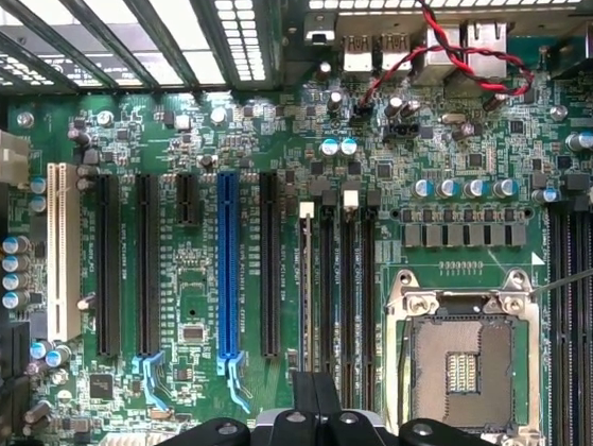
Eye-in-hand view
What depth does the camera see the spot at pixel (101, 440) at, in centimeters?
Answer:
20.7 cm, roughly.
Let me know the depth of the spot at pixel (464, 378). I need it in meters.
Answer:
Depth: 0.210 m.
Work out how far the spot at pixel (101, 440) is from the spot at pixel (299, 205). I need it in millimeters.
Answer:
Estimated: 157 mm.
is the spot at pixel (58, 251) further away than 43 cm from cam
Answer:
Nope.
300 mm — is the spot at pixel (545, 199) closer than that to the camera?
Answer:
Yep.
